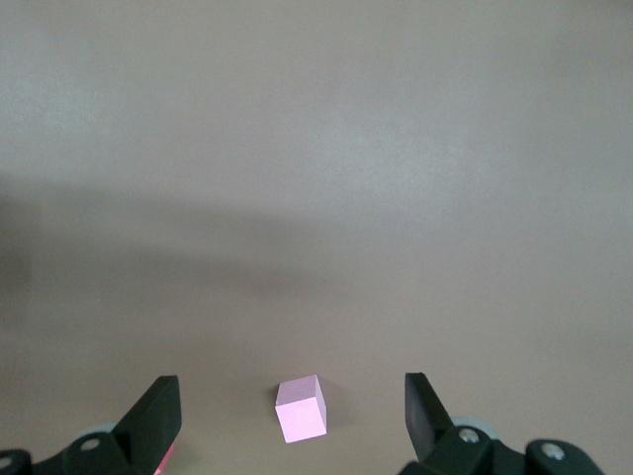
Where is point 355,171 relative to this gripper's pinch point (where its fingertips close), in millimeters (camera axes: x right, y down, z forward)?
(63, -156, 383)

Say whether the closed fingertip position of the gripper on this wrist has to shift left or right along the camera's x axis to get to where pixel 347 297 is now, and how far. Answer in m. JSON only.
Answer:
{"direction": "right", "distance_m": 0.054}

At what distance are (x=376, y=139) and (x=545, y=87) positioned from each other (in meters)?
0.246

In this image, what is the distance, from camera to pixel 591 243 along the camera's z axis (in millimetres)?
562

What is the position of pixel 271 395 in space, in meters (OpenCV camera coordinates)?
(-0.074, 0.245, 0.598)

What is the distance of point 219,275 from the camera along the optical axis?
57.0cm

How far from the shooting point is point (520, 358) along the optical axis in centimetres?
58.8

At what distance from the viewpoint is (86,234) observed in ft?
1.841

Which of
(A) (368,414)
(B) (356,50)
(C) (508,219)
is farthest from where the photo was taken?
(A) (368,414)

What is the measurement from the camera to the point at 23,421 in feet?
1.987

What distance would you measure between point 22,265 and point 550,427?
856 millimetres

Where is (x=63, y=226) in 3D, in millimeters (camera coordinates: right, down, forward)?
(-376, -19, 559)

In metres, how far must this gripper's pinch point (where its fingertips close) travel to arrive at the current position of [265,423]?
0.504

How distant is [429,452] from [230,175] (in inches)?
19.28

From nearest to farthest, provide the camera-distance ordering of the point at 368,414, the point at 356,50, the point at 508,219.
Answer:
the point at 356,50, the point at 508,219, the point at 368,414

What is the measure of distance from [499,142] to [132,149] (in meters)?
0.524

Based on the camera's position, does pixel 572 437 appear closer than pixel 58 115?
No

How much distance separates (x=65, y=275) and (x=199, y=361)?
238 mm

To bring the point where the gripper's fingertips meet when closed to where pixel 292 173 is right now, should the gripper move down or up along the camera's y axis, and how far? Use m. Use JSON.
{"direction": "up", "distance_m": 0.153}

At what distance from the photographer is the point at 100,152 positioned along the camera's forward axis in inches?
21.40

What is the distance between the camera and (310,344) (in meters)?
0.586

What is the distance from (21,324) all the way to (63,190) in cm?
22.1

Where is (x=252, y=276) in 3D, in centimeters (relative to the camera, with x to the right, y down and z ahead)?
(-9.8, 5.6, 57.0)

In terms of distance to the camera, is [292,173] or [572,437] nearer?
[292,173]

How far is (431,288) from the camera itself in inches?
22.54

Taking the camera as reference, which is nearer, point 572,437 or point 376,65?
point 376,65

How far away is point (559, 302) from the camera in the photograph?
575 mm
